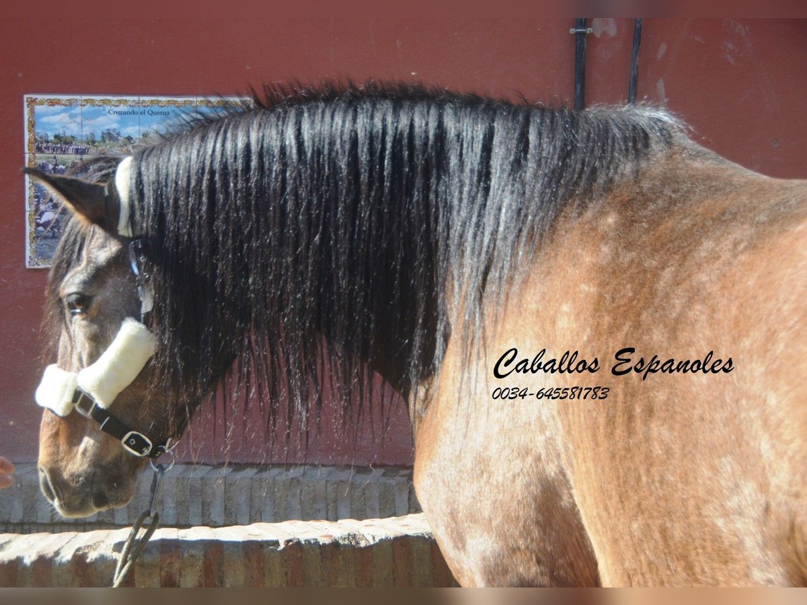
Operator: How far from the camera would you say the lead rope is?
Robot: 1.92 metres from the camera.
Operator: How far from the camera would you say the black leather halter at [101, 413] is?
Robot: 1.77 metres from the camera.
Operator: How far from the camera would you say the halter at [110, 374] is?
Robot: 1.75 metres from the camera.
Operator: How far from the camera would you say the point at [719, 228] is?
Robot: 1.39 metres from the camera.
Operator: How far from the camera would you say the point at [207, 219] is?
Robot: 1.75 metres from the camera.
